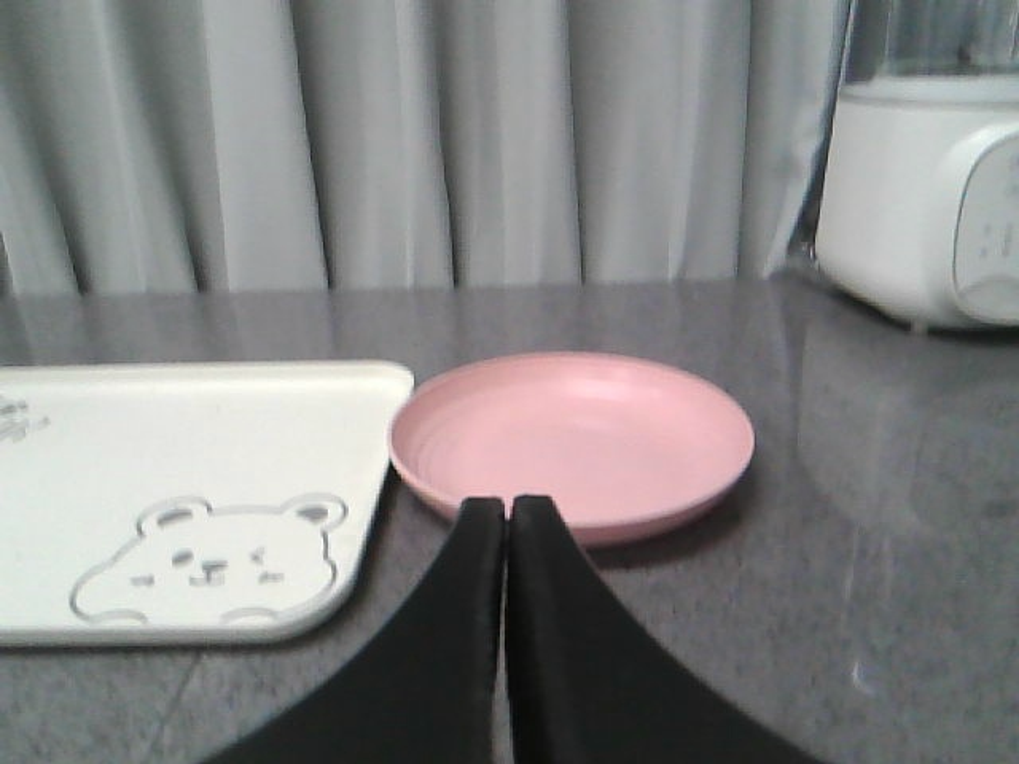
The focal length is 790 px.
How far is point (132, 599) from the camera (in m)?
0.342
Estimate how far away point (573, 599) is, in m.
0.087
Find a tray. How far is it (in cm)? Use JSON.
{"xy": [188, 502], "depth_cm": 41.3}
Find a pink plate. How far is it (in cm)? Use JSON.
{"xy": [634, 444], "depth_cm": 45.1}
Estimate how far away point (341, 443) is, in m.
0.467
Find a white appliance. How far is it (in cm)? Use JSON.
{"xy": [917, 226], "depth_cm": 58.4}
